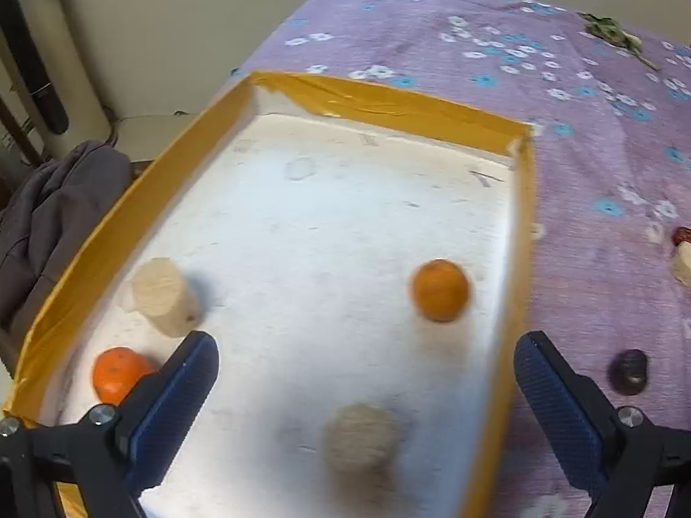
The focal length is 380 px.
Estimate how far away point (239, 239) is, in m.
0.23
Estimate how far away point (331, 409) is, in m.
0.17
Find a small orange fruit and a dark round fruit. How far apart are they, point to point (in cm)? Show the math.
Small orange fruit: pixel (440, 287), depth ≈ 18.2 cm
Dark round fruit: pixel (630, 368), depth ≈ 15.6 cm
Gap across the image ≈ 11.4 cm
Depth gap = 18.2 − 15.6 = 2.6 cm
Total distance = √(gap across the image² + depth gap²) = √(11.4² + 2.6²) = 11.7 cm
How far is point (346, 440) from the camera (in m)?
0.13
